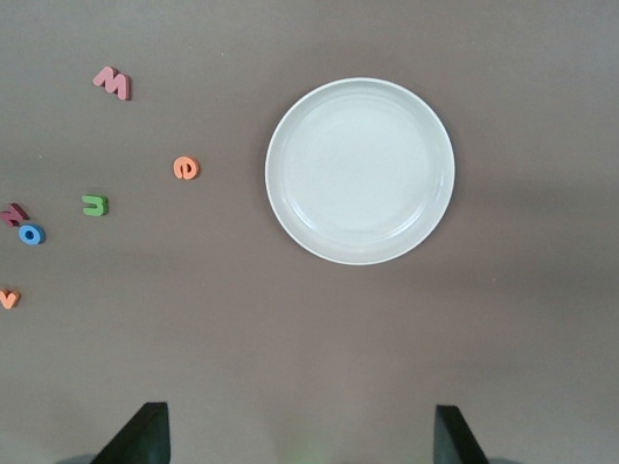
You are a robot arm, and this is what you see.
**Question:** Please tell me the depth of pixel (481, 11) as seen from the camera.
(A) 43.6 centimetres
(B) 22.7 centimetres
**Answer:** (A) 43.6 centimetres

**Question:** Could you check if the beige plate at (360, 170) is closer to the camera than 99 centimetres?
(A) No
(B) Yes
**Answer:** (B) Yes

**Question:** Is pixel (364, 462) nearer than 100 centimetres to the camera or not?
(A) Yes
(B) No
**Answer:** (A) Yes

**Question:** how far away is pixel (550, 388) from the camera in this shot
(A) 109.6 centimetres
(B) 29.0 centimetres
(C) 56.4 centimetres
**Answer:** (C) 56.4 centimetres

